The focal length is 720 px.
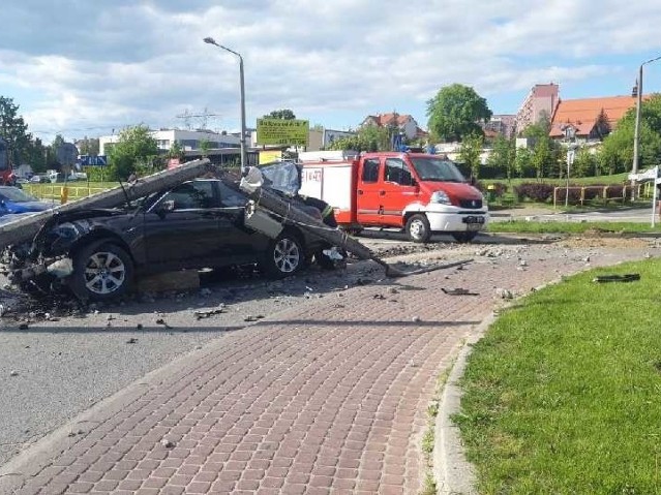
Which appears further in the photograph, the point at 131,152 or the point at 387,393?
the point at 131,152

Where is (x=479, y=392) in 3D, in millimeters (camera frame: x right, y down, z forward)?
(1080, 1052, 5285)

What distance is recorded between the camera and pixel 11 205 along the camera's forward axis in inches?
897

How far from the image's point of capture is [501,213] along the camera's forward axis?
117 feet

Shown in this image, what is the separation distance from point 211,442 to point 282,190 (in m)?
8.54

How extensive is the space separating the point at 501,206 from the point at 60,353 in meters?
34.6

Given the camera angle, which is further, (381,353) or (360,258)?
(360,258)

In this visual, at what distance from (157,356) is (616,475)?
451 cm

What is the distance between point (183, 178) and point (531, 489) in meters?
8.09

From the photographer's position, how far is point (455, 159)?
5515 cm

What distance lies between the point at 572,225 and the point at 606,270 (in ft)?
34.2

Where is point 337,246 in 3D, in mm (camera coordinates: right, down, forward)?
(119, -18, 12200)

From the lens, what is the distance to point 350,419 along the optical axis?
16.9 ft

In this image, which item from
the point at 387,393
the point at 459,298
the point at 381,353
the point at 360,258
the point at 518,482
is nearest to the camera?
the point at 518,482

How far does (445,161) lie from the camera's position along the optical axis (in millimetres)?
18428

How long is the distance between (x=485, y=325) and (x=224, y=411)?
138 inches

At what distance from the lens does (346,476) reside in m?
4.19

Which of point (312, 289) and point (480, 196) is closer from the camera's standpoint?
point (312, 289)

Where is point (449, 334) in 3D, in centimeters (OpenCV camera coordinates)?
(129, 94, 787)

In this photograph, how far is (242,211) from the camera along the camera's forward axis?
36.4 ft

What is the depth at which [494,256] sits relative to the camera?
14.6 metres

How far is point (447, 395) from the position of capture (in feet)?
17.2

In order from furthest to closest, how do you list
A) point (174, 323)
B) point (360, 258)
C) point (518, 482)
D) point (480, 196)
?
point (480, 196), point (360, 258), point (174, 323), point (518, 482)
